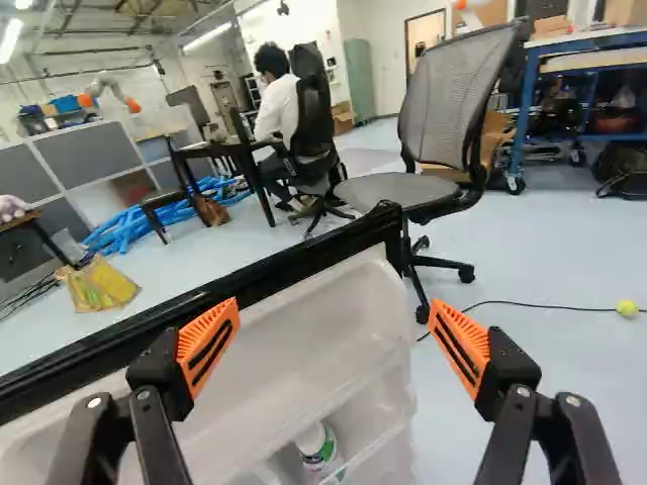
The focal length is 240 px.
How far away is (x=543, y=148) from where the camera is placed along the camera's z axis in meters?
2.351

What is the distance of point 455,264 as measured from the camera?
122.6 centimetres

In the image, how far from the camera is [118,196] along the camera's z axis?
2.770 metres

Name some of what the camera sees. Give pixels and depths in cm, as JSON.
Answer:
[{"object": "office chair", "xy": [404, 193], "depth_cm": 96.8}]

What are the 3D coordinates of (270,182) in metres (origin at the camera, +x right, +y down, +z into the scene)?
(-0.539, -0.604, 2.045)

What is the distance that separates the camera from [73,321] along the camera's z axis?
1582 millimetres

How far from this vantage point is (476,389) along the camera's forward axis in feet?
0.396

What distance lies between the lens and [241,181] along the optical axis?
11.391ft

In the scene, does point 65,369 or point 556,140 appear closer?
point 65,369

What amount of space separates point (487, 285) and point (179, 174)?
9.346ft

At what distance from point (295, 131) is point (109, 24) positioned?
7.581 meters

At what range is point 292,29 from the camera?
18.052 feet

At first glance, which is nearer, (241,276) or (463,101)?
(241,276)

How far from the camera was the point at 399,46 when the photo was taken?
18.944 feet

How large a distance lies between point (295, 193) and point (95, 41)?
7190mm

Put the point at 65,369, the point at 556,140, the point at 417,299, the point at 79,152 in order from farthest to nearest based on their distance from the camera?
the point at 79,152
the point at 556,140
the point at 417,299
the point at 65,369

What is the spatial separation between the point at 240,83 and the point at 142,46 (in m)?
2.396

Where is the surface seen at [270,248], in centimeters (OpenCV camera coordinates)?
(-51.8, -4.3, 197.1)
